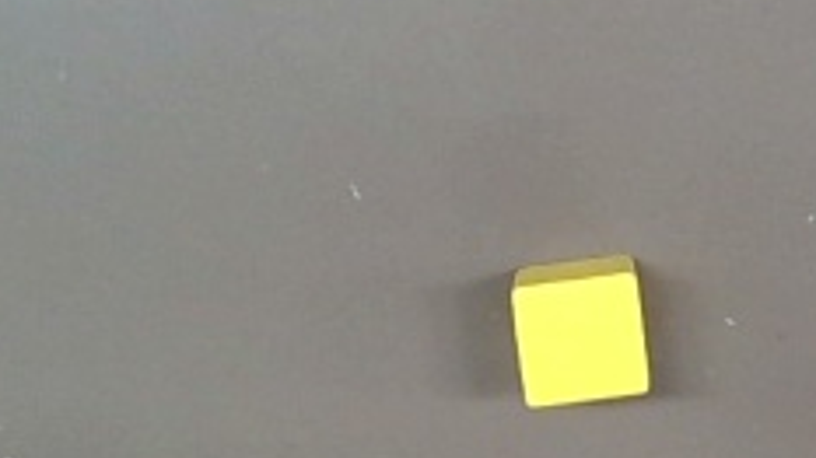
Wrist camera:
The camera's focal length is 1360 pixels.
What width must the gripper clear to close on the yellow cube, in cm?
Around 4.9 centimetres

Find the distance between the yellow cube and the camera. [cm]
Around 53.4 centimetres

